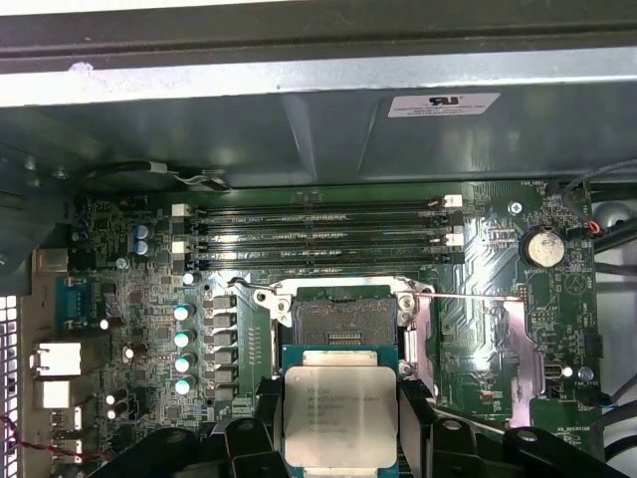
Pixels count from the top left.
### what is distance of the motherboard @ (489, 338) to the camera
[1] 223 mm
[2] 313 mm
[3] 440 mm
[1]

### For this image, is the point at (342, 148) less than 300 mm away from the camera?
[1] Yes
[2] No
[1]

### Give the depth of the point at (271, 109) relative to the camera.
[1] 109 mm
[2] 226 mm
[1]

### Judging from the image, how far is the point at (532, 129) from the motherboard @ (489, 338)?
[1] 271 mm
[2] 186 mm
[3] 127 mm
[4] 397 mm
[3]

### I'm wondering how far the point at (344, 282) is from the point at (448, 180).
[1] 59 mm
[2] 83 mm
[2]

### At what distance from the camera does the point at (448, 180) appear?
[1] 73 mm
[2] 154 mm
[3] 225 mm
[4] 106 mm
[3]

